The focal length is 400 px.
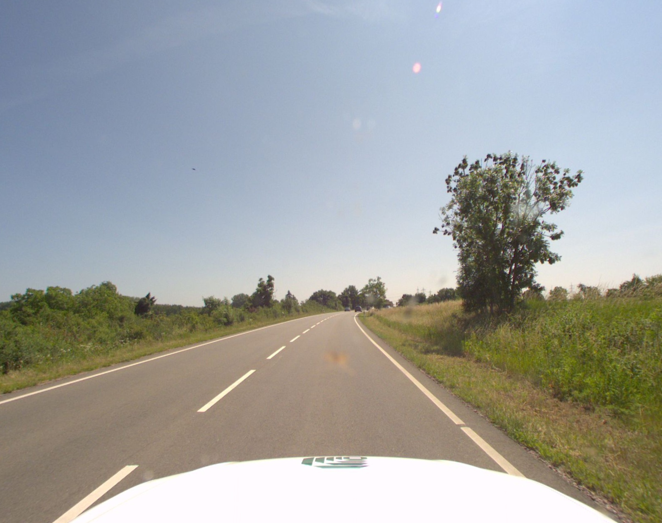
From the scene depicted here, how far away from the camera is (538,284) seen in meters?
15.8

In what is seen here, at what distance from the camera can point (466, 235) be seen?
753 inches

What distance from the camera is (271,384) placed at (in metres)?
7.65

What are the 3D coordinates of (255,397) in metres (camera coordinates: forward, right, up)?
(6.43, -1.24, -2.22)

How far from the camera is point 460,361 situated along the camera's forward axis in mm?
10822

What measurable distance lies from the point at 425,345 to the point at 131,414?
11.7 m

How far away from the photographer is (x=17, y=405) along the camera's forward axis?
6124 mm

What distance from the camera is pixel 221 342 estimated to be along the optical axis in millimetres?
16930

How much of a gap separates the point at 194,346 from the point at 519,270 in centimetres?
1377

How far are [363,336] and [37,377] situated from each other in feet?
44.9

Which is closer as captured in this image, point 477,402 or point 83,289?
point 477,402

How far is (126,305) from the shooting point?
63551mm

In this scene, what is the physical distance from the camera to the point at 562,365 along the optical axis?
293 inches

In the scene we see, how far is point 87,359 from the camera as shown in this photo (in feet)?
41.1

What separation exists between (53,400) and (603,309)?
41.1 ft

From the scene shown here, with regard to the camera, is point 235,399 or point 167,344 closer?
point 235,399

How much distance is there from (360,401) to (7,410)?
5314 mm

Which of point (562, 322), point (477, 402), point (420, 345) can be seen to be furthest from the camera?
point (420, 345)

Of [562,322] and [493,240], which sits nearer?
[562,322]

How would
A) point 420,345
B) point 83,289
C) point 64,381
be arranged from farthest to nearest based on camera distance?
1. point 83,289
2. point 420,345
3. point 64,381

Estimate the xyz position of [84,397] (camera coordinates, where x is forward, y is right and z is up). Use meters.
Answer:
(6.62, -4.21, -2.29)

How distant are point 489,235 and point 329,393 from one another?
39.9 ft

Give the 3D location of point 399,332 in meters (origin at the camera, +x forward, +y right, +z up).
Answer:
(22.99, 3.99, -4.10)
